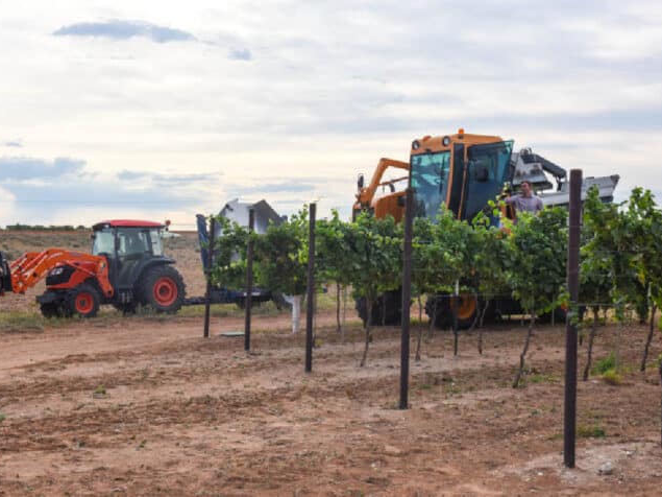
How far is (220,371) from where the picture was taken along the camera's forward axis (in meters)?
12.7

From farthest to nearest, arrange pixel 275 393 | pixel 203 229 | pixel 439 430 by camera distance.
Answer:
pixel 203 229 > pixel 275 393 > pixel 439 430

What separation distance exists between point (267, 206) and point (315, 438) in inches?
548

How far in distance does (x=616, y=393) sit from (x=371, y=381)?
316 cm

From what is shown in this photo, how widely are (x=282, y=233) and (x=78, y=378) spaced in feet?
16.7

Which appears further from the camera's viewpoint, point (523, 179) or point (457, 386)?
point (523, 179)

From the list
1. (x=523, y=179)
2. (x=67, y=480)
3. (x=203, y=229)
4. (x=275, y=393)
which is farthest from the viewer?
(x=203, y=229)

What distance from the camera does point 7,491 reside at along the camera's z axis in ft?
21.9

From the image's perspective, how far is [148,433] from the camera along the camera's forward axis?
28.3 feet

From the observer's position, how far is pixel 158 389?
11.1 metres

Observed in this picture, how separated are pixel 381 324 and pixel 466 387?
761 centimetres

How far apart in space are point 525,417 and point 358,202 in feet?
33.8

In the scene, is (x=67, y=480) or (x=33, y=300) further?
(x=33, y=300)

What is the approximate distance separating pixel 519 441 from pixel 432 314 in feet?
27.6

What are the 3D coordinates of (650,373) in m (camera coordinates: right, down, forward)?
(4.63, 1.81, 12.53)

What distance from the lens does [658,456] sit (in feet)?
24.8

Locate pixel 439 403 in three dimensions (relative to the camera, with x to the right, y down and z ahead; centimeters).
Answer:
(127, 182, 1016)

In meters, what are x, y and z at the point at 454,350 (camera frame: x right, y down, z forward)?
(2.08, 1.72, 14.63)

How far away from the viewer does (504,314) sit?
60.4 ft

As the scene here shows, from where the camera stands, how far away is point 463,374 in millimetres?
12330

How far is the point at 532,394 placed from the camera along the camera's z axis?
10758mm

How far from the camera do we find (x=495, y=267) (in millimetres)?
12743

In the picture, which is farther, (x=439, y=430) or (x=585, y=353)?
(x=585, y=353)
